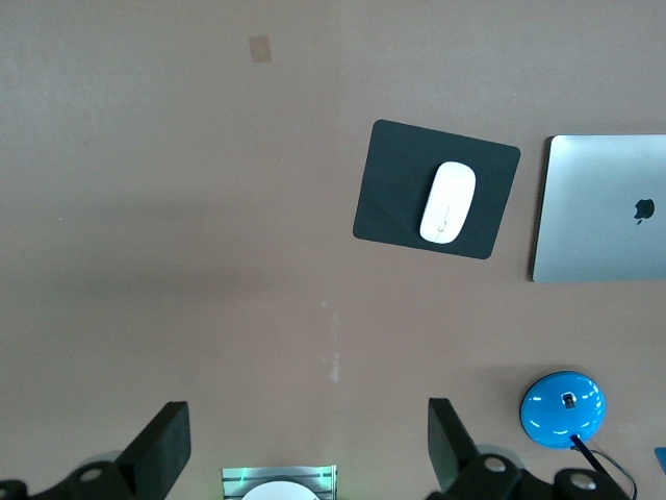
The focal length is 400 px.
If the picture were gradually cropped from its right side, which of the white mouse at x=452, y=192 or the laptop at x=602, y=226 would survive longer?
the white mouse

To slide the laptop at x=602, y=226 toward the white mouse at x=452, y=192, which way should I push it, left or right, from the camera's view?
left

